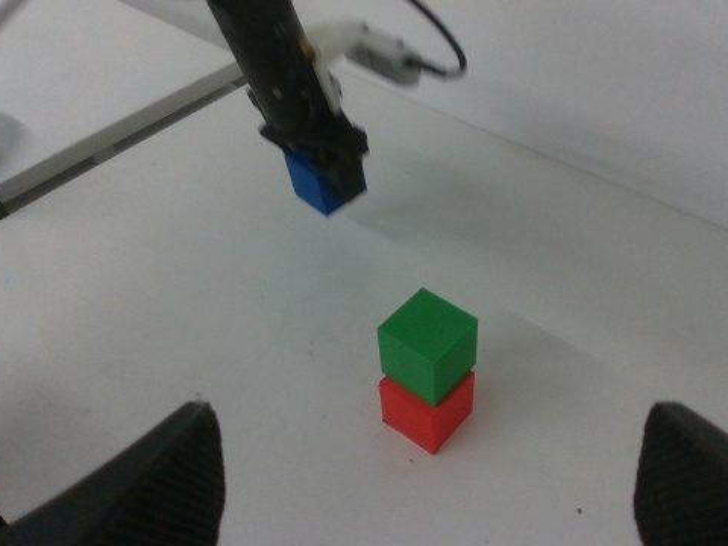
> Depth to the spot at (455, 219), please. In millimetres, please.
677 millimetres
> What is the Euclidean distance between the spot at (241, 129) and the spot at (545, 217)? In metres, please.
0.365 metres
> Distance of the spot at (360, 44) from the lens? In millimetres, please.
542 millimetres
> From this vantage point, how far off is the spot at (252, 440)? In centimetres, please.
53.1 centimetres
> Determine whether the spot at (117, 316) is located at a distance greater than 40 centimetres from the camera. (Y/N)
Y
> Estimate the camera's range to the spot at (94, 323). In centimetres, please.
62.5 centimetres
